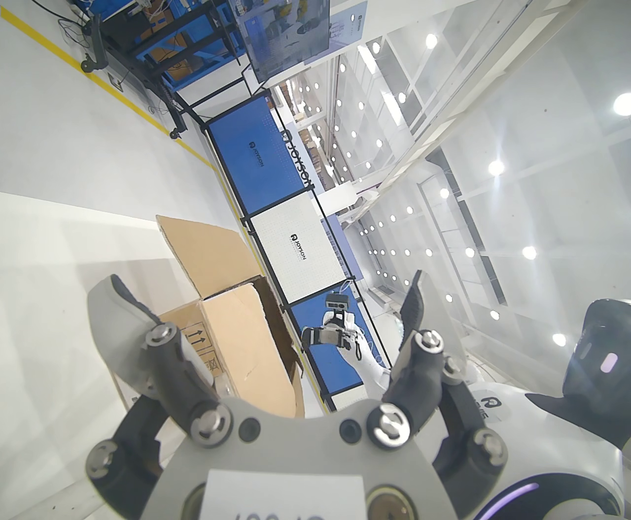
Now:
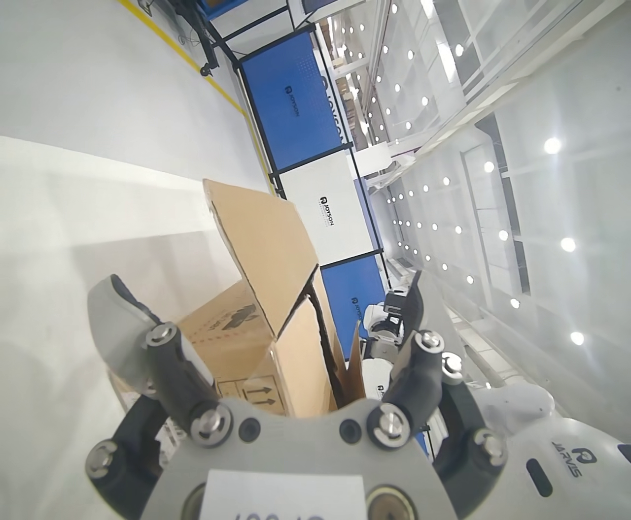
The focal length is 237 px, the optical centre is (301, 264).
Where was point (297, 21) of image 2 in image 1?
[254, 89]
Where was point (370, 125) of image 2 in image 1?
[334, 168]
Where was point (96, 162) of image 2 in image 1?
[86, 212]
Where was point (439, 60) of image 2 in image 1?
[386, 108]
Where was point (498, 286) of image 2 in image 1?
[476, 301]
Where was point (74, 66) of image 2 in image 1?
[58, 138]
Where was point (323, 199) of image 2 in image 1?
[293, 236]
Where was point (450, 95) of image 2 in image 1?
[400, 136]
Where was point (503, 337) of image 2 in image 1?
[490, 349]
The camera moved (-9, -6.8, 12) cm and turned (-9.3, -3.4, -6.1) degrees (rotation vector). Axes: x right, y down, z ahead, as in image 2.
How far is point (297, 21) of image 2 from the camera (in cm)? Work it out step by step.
Same point in image 1: (254, 89)
Lens distortion: too large to triangulate
Estimated depth: about 232.1 cm
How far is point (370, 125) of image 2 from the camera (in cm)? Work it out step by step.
Same point in image 1: (334, 168)
Lens distortion: small
With the camera's turn undone = (334, 168) rotated by (9.3, 3.4, 6.1) degrees = (365, 124)
Parallax in x = 365 - 370 = -5 px, too small to triangulate
Estimated depth: about 638.6 cm
